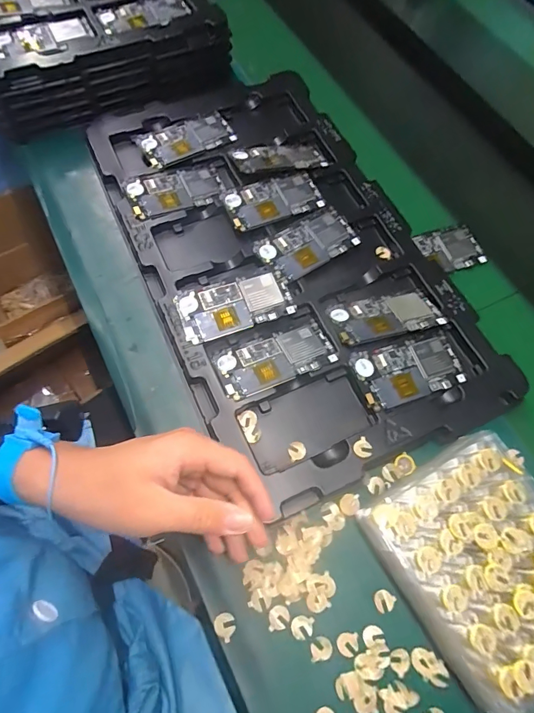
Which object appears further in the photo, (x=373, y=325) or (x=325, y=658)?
(x=373, y=325)

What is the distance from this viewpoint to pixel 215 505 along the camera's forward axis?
0.28 meters

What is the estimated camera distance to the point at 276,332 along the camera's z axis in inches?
18.13

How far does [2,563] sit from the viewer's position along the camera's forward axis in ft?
0.96

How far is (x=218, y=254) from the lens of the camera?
0.50 meters

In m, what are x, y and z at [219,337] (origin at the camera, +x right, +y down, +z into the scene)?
(-0.051, -0.022, 0.446)

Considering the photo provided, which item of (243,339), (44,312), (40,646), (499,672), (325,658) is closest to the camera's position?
(40,646)

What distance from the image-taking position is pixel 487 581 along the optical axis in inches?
13.41

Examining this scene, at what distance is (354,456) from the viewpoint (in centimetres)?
40.9

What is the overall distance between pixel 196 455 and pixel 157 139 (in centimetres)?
45.4

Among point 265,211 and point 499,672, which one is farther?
point 265,211

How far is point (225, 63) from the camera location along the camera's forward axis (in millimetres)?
601

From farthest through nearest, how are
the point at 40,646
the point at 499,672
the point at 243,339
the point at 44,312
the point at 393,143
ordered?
the point at 393,143 > the point at 44,312 > the point at 243,339 > the point at 499,672 > the point at 40,646

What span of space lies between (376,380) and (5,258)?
1.10 meters

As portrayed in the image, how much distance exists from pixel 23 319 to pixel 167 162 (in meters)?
0.54

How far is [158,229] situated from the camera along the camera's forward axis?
0.51 m

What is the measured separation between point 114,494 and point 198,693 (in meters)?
0.34

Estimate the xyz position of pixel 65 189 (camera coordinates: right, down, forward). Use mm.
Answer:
(-268, -223, 542)

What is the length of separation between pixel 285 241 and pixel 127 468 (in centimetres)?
32.9

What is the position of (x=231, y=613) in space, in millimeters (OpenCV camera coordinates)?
(-31, 221, 365)

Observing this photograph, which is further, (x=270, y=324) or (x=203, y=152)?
(x=203, y=152)

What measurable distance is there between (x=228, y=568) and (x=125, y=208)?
41.1 cm

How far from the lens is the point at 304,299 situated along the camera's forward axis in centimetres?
48.1
